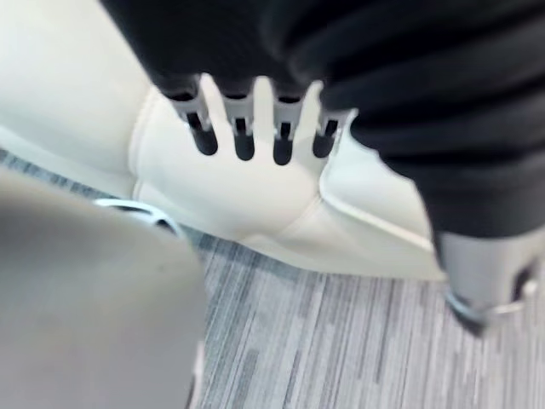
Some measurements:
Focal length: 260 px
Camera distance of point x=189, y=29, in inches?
2.7

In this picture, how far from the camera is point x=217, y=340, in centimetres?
56.2

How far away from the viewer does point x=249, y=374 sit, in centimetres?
57.8

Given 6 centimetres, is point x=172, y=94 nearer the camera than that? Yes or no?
no

